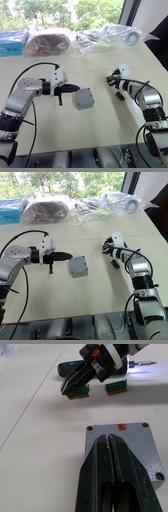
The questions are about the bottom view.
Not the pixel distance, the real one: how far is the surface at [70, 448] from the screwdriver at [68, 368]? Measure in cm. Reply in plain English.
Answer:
approx 20.9 centimeters
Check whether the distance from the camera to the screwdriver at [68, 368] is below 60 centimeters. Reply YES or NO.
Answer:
YES
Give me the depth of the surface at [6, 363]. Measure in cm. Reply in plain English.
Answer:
The surface at [6, 363] sits about 46.5 centimeters away.
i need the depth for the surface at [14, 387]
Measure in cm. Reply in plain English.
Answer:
About 37.1 centimeters from the camera.
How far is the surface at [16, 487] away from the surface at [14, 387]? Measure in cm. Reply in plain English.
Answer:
Just about 26.9 centimeters.
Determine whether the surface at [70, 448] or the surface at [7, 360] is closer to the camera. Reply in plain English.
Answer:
It looks like the surface at [70, 448] is nearer.
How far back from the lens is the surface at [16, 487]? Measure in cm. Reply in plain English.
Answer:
20.1 centimeters.
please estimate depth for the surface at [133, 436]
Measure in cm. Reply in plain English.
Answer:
15.2 centimeters from the camera.
